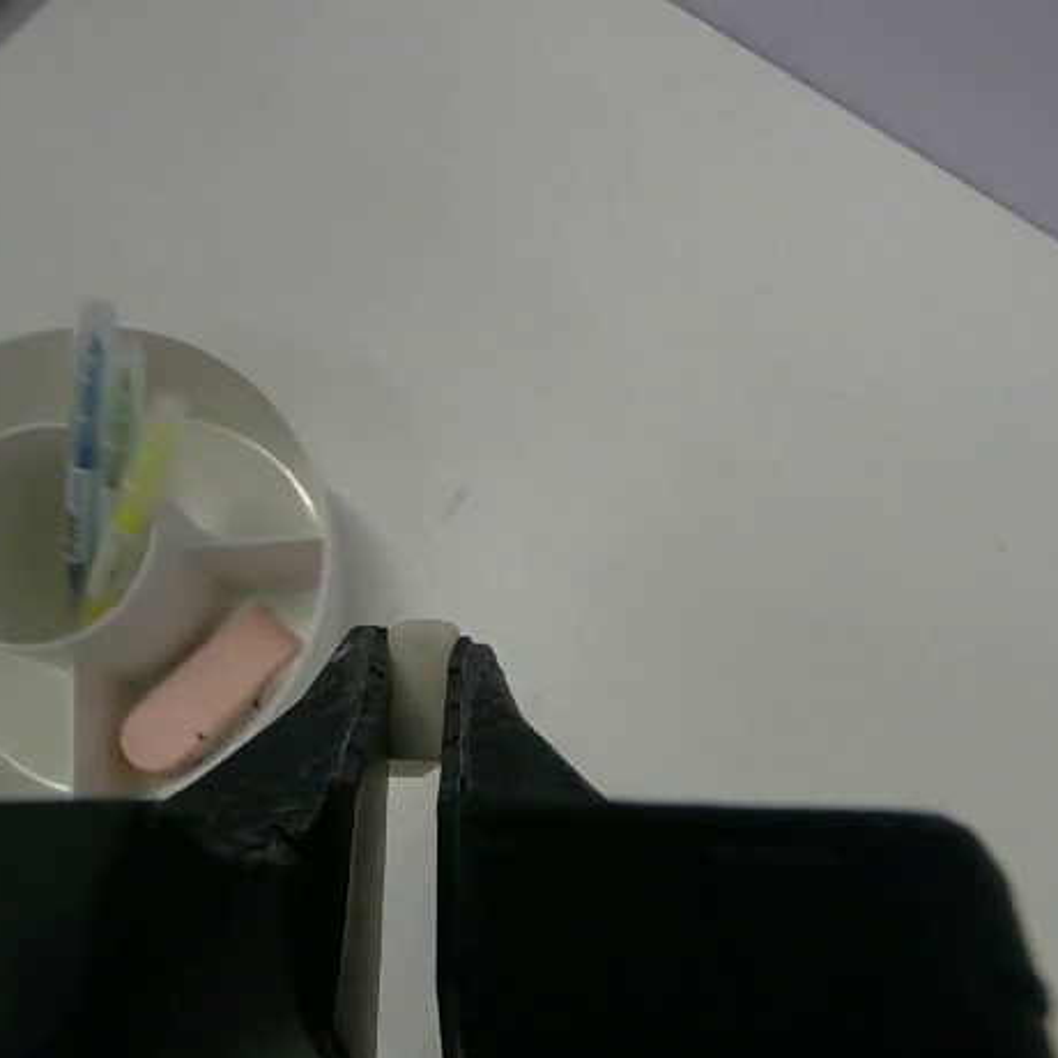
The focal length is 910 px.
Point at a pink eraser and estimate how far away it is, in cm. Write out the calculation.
Position in the image: (201, 702)
Edges: (135, 765), (281, 626)
Size in pixels = √((281 − 135)² + (765 − 626)²) = 202 px
True size ≈ 6.0 cm
Depth = focal length × true size / size in pixels = 910 × 6.0 / 202 = 27.0 cm
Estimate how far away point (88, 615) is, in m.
0.272
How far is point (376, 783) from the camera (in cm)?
9.0
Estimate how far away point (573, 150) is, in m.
0.412
